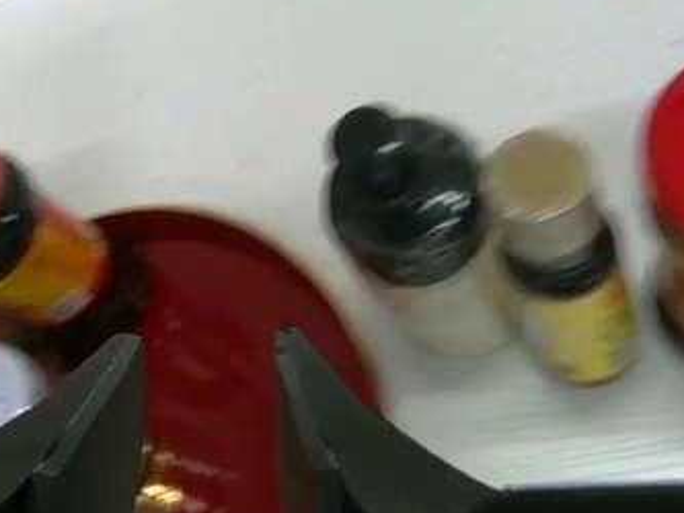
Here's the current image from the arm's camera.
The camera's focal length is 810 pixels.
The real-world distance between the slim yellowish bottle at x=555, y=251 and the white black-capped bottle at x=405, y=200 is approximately 5.6 centimeters.
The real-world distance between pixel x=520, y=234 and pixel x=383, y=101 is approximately 21.8 centimeters.
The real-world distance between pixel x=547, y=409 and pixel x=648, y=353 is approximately 4.5 centimeters.
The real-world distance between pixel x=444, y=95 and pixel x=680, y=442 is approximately 19.5 centimeters.
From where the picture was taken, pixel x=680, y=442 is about 32.5 centimeters away.
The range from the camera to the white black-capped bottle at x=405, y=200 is 27.1 centimeters.
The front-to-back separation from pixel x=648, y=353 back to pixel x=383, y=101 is 9.0 centimeters.
